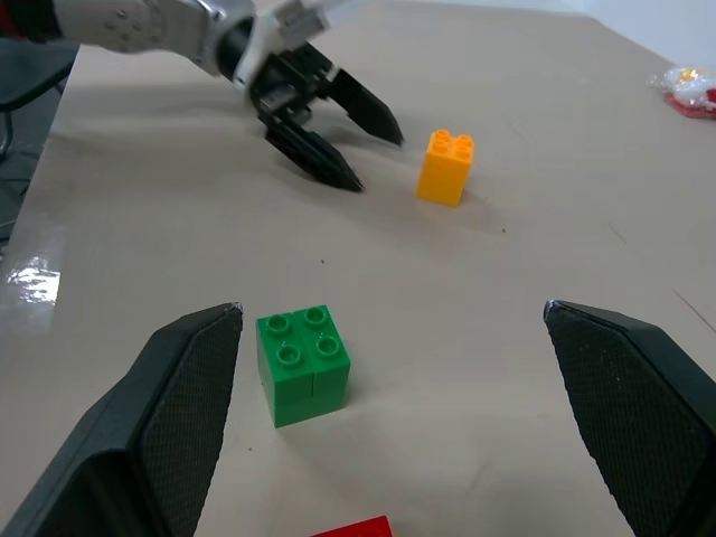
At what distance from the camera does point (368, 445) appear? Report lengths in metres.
Estimated at 0.180 metres.
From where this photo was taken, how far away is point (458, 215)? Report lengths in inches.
Its depth is about 11.8 inches.
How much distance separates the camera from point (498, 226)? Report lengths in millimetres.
Roughly 299 millimetres from the viewpoint.
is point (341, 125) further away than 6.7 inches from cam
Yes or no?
yes
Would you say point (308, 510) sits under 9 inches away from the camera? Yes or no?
yes
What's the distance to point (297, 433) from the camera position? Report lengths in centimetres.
Around 18.0 centimetres.
